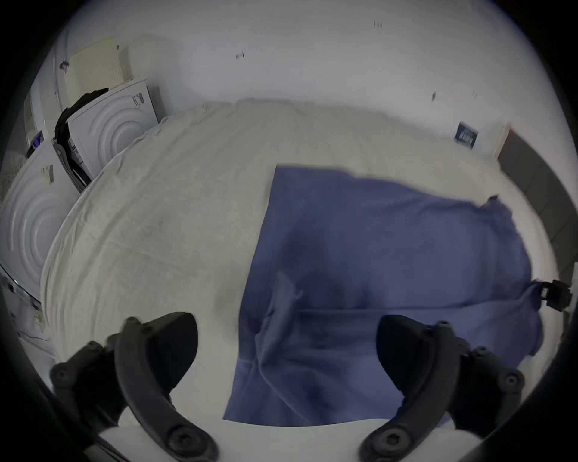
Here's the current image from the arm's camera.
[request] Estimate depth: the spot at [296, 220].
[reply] approximately 193 mm
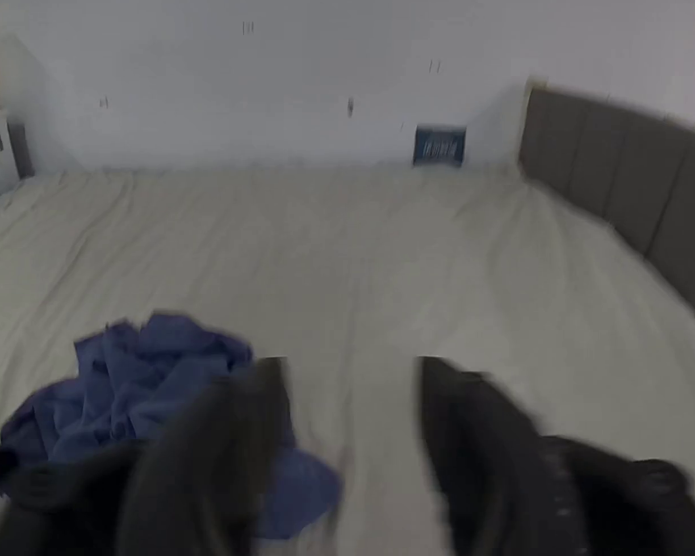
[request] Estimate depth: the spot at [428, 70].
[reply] approximately 854 mm
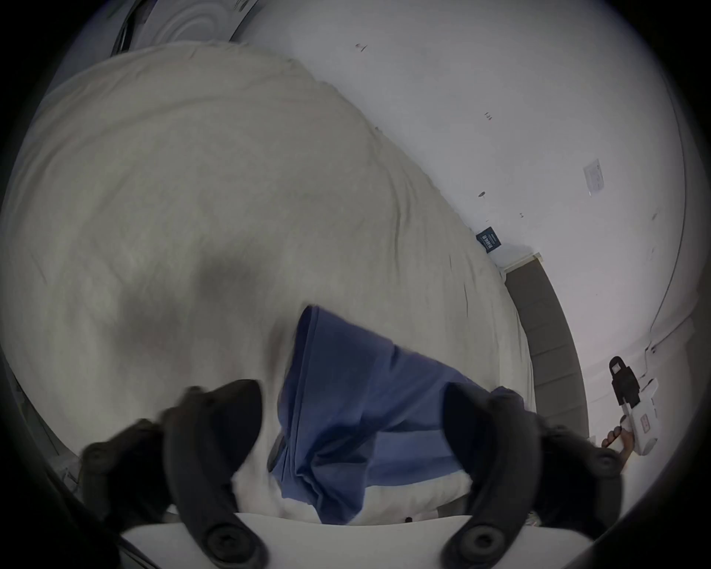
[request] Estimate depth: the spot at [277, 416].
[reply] approximately 127 mm
